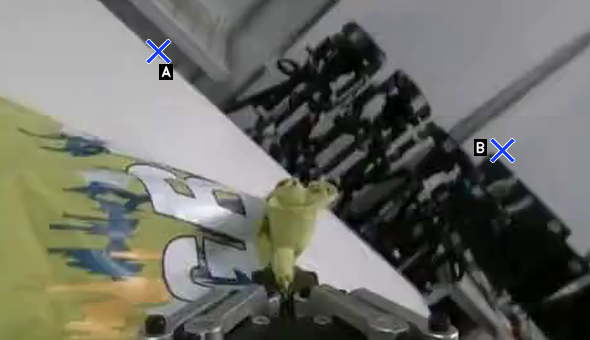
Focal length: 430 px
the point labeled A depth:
1.31 metres.
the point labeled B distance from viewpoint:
2.11 metres.
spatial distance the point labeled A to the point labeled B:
1.64 metres.
